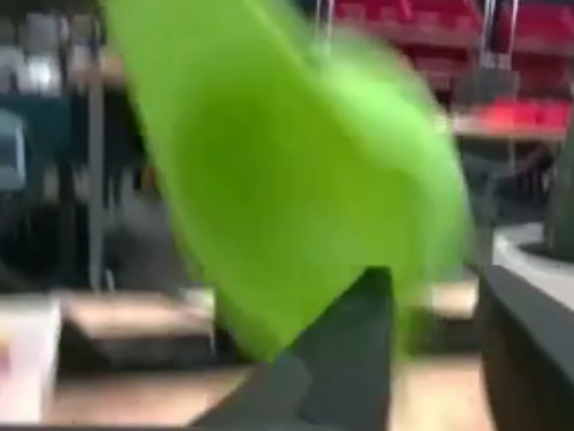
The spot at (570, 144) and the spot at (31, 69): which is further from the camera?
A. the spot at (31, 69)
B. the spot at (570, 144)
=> A. the spot at (31, 69)
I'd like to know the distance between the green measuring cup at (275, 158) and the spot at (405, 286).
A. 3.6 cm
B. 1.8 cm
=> A. 3.6 cm
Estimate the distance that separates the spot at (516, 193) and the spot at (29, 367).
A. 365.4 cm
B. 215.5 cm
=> A. 365.4 cm
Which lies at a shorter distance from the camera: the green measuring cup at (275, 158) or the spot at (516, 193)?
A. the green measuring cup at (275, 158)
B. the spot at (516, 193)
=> A. the green measuring cup at (275, 158)
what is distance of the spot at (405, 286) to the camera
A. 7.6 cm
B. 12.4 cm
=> B. 12.4 cm
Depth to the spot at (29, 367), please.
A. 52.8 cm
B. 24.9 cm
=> A. 52.8 cm
